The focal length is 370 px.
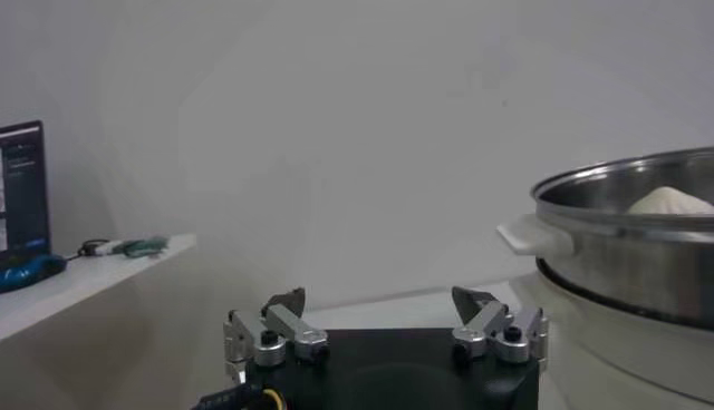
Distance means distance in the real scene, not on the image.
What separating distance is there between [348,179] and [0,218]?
60.5 centimetres

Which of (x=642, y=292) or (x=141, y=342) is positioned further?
(x=141, y=342)

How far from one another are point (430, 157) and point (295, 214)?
0.28 metres

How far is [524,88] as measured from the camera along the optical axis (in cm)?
63.3

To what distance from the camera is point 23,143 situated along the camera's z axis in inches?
25.09

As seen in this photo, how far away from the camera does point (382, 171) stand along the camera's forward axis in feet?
2.23

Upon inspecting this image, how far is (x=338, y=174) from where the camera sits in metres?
0.69

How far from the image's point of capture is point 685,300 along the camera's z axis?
8.86 inches

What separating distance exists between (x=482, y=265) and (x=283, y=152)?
43.3cm

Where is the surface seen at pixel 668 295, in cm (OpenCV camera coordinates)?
(19.7, 5.6, 23.2)

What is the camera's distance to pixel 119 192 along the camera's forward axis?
734 millimetres

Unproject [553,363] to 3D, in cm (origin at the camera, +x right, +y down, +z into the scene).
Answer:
(22.9, 18.4, 43.0)

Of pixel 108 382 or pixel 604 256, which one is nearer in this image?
pixel 604 256

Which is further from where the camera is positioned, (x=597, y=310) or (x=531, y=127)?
(x=531, y=127)

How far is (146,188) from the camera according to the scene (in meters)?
0.73

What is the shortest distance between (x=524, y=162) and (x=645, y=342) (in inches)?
17.73

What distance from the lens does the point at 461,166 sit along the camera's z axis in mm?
667

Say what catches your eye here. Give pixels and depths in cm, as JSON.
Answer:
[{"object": "steamer", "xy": [625, 234], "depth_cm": 24.4}]
